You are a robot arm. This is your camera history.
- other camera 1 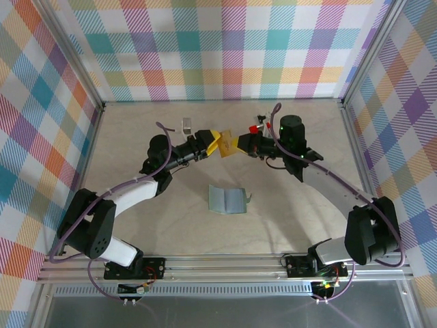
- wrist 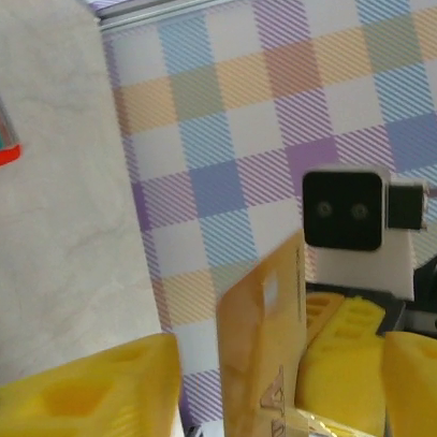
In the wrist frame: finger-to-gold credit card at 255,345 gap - 0.010 metres
